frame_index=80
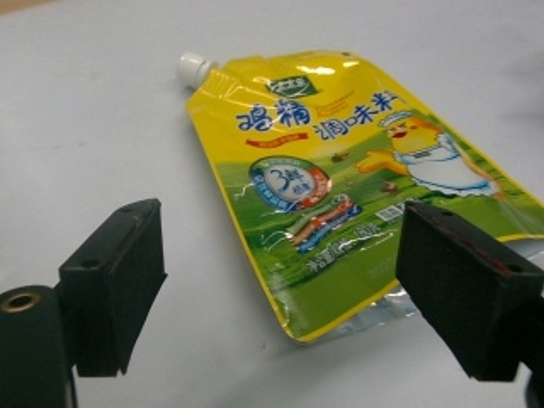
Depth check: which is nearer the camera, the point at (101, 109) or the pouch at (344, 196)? The pouch at (344, 196), I think.
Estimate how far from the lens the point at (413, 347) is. The depth is 15.8 cm.
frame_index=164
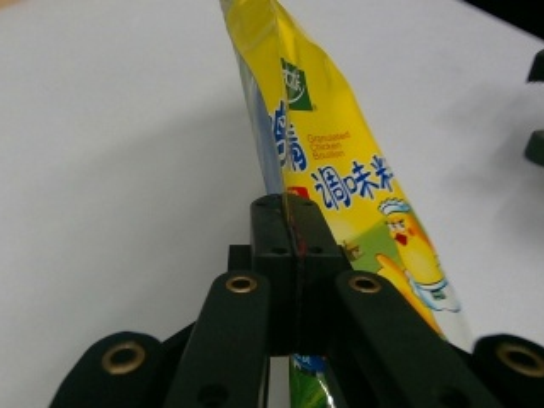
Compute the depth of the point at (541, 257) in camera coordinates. I'd estimate 23.2 cm.
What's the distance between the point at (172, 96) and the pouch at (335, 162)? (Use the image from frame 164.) That's roughly 14.0 cm.
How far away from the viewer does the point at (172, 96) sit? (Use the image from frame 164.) Looks like 24.9 cm.
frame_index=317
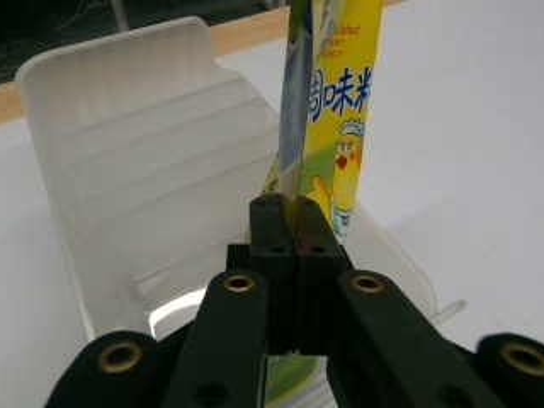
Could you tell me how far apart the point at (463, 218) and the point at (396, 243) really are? About 6.0 cm apart.
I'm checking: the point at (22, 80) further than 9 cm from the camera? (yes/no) Yes
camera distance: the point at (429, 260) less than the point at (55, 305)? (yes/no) No
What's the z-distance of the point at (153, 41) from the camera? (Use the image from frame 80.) 28.4 cm, roughly.
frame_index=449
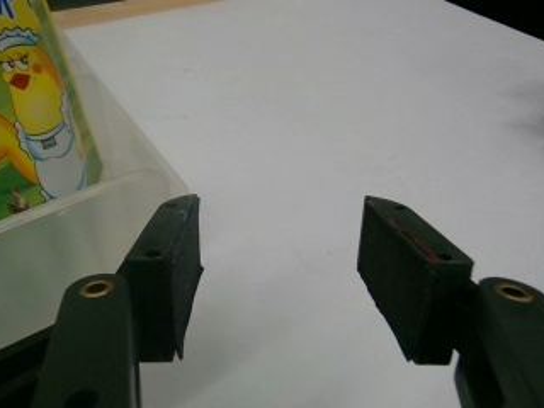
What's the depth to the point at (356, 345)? About 18.5 cm.
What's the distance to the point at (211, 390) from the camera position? Estimated at 16.0 cm.
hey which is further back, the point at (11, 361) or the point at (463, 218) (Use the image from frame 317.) The point at (463, 218) lies farther out.
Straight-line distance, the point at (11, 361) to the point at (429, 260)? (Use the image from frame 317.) roughly 25.9 cm
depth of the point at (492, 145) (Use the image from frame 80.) Roughly 24.4 cm.
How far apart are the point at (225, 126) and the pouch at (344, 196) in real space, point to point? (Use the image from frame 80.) Straight line: 8.1 cm.
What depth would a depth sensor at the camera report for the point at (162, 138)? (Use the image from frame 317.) The camera is 22.2 cm from the point at (162, 138).
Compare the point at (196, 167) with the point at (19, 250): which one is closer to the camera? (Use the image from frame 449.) It looks like the point at (19, 250) is nearer.
